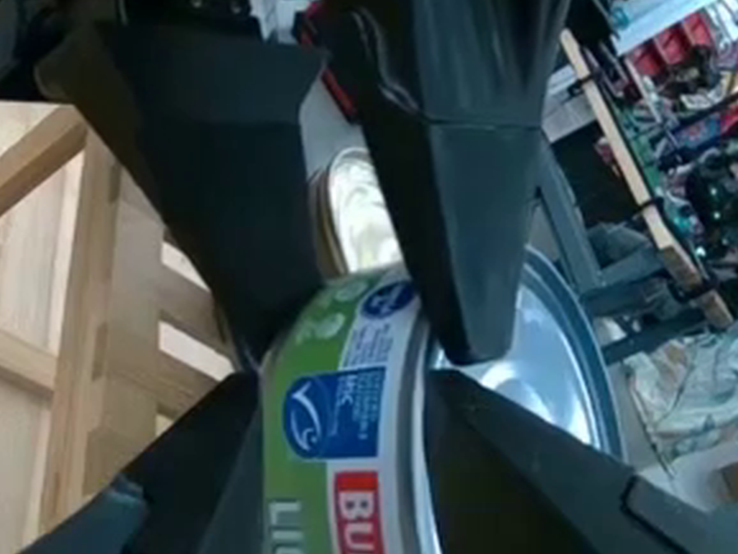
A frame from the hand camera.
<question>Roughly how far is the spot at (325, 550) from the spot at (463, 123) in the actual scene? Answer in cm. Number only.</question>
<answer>7</answer>
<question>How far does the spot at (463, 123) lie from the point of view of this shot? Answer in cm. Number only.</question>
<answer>12</answer>
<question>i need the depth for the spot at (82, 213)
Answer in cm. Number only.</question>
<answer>21</answer>
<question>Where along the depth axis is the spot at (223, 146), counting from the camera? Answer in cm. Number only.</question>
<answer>16</answer>
